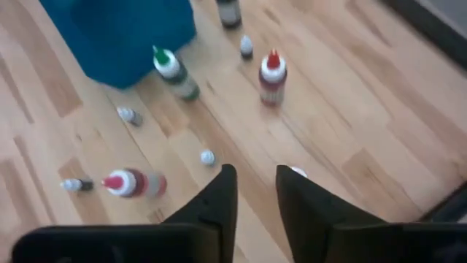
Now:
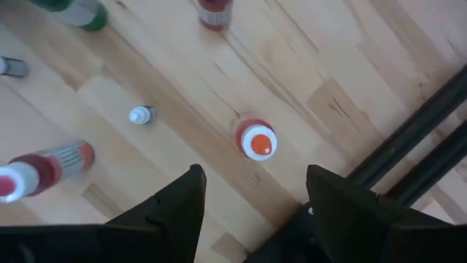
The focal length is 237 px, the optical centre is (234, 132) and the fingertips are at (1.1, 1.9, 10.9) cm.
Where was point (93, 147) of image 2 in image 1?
[166, 180]
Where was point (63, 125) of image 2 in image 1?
[152, 161]
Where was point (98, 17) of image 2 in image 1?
[194, 92]
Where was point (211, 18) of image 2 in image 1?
[268, 97]
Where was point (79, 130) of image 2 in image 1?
[161, 166]
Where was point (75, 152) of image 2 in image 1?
[157, 178]
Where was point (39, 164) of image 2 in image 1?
[137, 176]
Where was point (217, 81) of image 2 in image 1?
[268, 143]
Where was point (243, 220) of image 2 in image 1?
out of view
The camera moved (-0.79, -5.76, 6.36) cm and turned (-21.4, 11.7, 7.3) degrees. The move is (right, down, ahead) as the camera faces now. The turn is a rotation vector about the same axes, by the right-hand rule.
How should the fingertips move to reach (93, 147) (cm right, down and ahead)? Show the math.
Match in image 1: (166, 180)
Lens distortion: small
Corrected for the turn = (166, 180) rotated by (21.4, -11.7, -7.3) degrees = (112, 103)
Parallax in y = 103 − 147 = -44 px
Pixels from centre = 103 − 132 = -29 px
Depth = (focal length × move down − pixels from centre × move ahead) / parallax = (237 × (-5.76) − (-29) × 6.36) / (-44) = (-1365.12 − (-184.44)) / (-44) = -1180.68 / (-44) = 26.8 cm
Right of the camera ≈ -16.2 cm
Down from the camera ≈ 1.6 cm
From the fingertips = (right, down, depth) − fingertips = (-16.2, 1.6, 26.8) − (1.1, 1.9, 10.9) = (-17.3, -0.3, 15.9) cm
If I closed now, would that point be between the fingertips? no
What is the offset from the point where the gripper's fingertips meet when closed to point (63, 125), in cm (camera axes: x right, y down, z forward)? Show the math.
Match in image 1: (152, 161)
Lens distortion: small
Corrected for the turn = (152, 161) rotated by (21.4, -11.7, -7.3) degrees = (89, 84)
Parallax in y = 84 − 125 = -41 px
Pixels from centre = 84 − 132 = -48 px
Depth = (focal length × move down − pixels from centre × move ahead) / parallax = (237 × (-5.76) − (-48) × 6.36) / (-41) = (-1365.12 − (-305.28)) / (-41) = -1059.84 / (-41) = 25.8 cm
Right of the camera ≈ -18.9 cm
Down from the camera ≈ -0.8 cm
From the fingertips = (right, down, depth) − fingertips = (-18.9, -0.8, 25.8) − (1.1, 1.9, 10.9) = (-20.0, -2.7, 14.9) cm
If I closed now, would that point be between the fingertips? no
